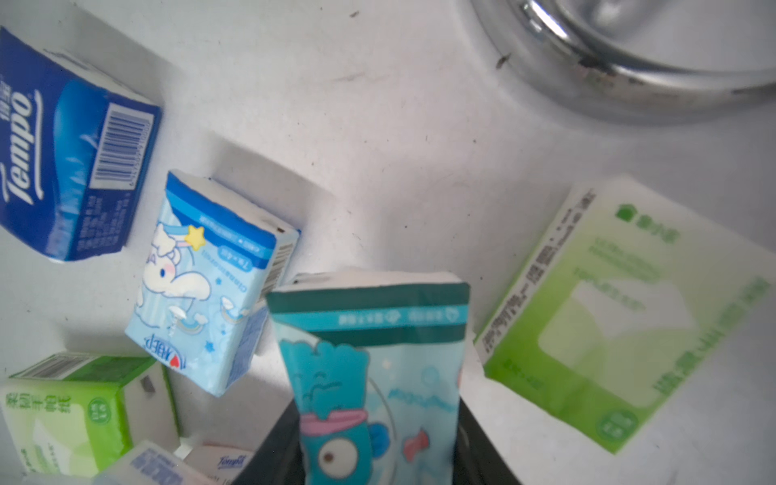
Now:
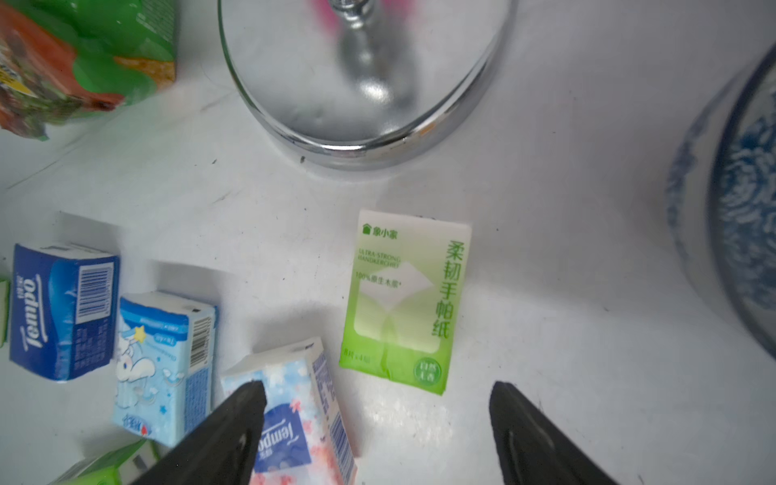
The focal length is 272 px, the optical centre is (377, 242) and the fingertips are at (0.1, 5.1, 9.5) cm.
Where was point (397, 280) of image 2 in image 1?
[641, 302]
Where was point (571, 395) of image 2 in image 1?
out of view
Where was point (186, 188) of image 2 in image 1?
[295, 42]
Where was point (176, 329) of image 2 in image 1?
[256, 250]
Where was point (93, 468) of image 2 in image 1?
[86, 374]
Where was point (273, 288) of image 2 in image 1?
[386, 234]
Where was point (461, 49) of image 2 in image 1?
out of view
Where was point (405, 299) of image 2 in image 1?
[640, 330]
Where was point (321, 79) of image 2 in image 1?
out of view
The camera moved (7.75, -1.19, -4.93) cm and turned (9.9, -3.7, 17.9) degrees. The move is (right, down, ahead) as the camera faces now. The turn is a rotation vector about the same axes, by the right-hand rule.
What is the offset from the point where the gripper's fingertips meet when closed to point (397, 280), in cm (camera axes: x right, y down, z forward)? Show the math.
In image 1: (641, 302)
Lens distortion: small
Without the rotation = (641, 302) rotated by (-9.9, 3.7, -17.9) degrees = (700, 261)
Shift in x = 700 - 397 = 303 px
Pixels from centre = 700 - 377 = 323 px
Depth = (focal length · move right - pixels from centre · move ahead) / shift = (272 · 7.75 - 323 · (-4.93)) / 303 = (2108 - (-1592.39)) / 303 = 3700.39 / 303 = 12.2 cm
Right of the camera = (x - centre x) · depth / focal length = (397 - 377) · 12.2 / 272 = 0.9 cm
Down from the camera = (y - centre y) · depth / focal length = (280 - 242) · 12.2 / 272 = 1.7 cm
From the fingertips = (right, down, depth) - fingertips = (0.9, 1.7, 12.2) - (0.1, 5.1, 9.5) = (0.8, -3.4, 2.7) cm
Between the fingers? no
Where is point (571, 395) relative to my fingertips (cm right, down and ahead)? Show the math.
In image 1: out of view, so can't triangulate
Depth ≈ 13.7 cm
Right of the camera ≈ 9.8 cm
Down from the camera ≈ 7.2 cm
From the fingertips = (right, down, depth) - fingertips = (9.8, 7.2, 13.7) - (0.1, 5.1, 9.5) = (9.7, 2.1, 4.2) cm
Between the fingers? no
